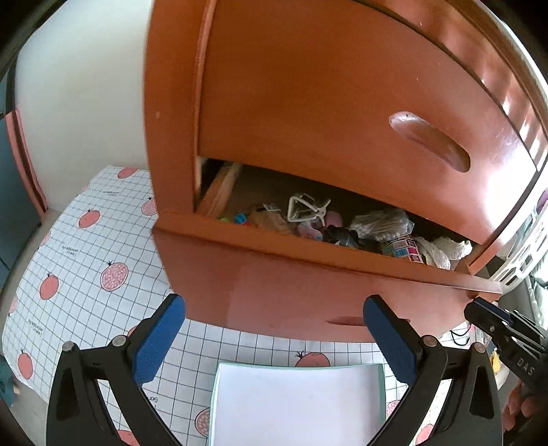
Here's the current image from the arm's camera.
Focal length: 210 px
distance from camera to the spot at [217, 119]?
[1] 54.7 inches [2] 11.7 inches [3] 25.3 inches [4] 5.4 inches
[4]
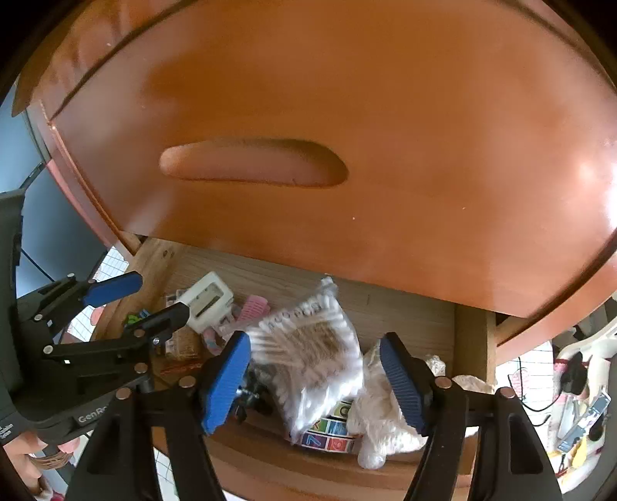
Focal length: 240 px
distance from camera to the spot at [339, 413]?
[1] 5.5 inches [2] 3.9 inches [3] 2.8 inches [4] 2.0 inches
[1]
